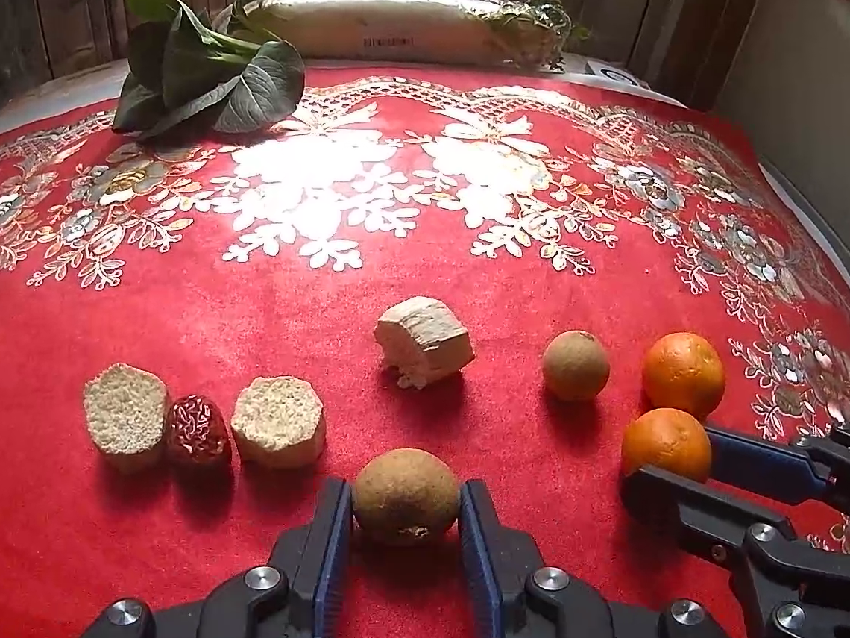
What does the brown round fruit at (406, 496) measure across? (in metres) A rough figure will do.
0.03

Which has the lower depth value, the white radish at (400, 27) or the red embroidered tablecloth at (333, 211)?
red embroidered tablecloth

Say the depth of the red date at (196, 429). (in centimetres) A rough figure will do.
12

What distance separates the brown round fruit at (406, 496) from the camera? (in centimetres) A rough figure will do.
11

